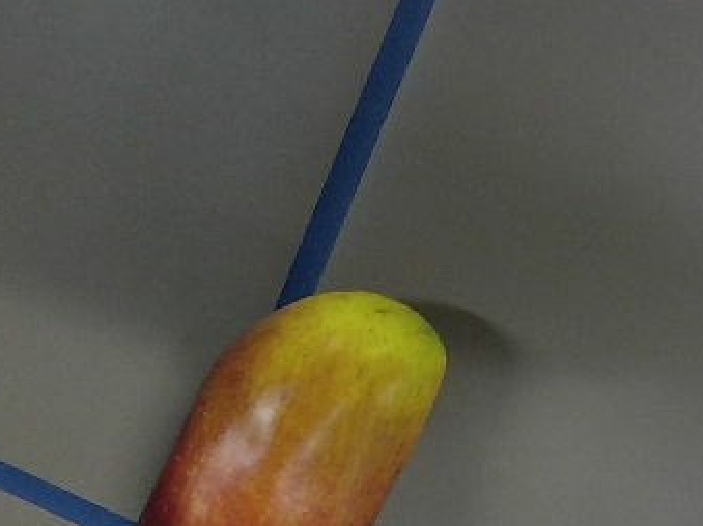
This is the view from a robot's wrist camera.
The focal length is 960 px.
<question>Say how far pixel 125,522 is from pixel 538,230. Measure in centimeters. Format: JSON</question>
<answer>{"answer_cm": 16.6}</answer>
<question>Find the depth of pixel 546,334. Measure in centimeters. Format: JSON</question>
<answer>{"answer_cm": 28.6}</answer>
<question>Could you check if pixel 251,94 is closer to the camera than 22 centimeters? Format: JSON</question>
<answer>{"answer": false}</answer>
